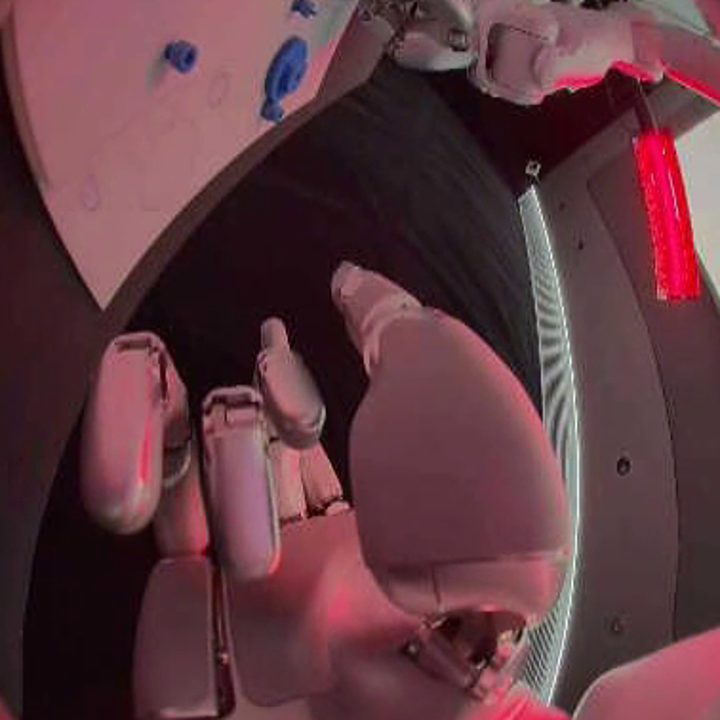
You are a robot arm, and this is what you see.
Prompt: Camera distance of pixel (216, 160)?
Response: Approximately 20.5cm.

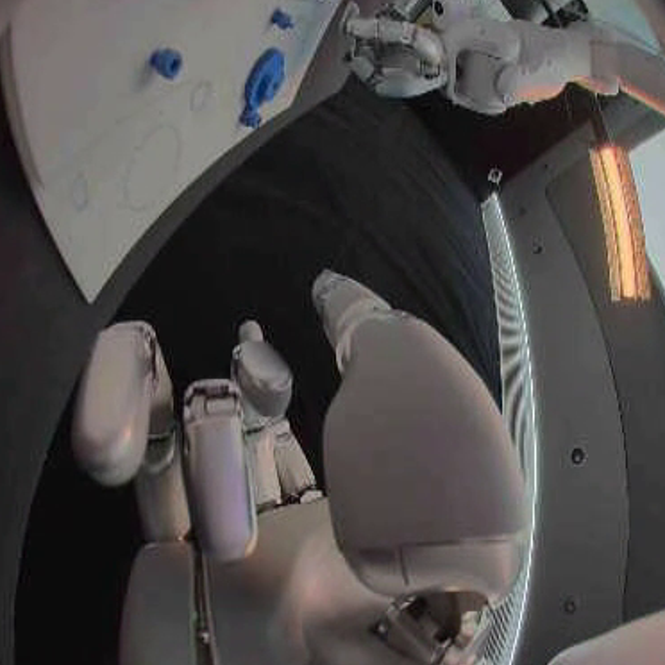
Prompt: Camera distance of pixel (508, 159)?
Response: Approximately 232.9cm.

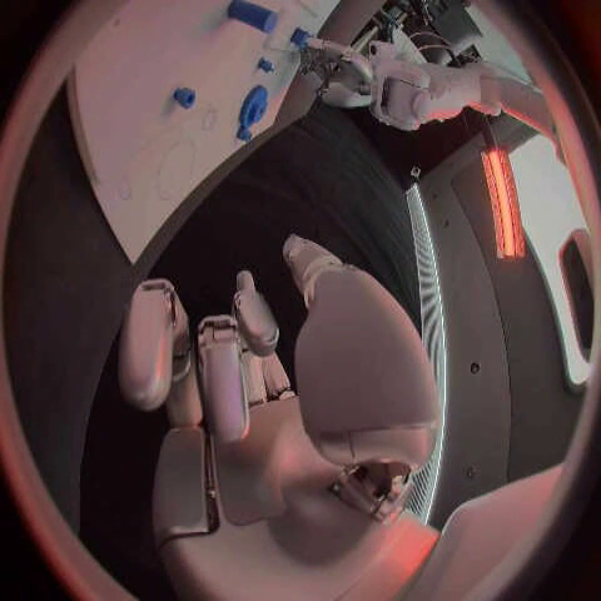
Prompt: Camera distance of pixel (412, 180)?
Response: Approximately 235.2cm.

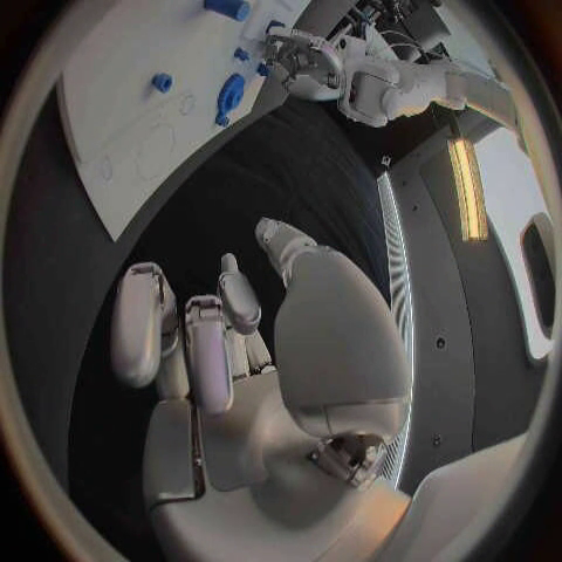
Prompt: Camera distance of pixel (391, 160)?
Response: Approximately 225.1cm.

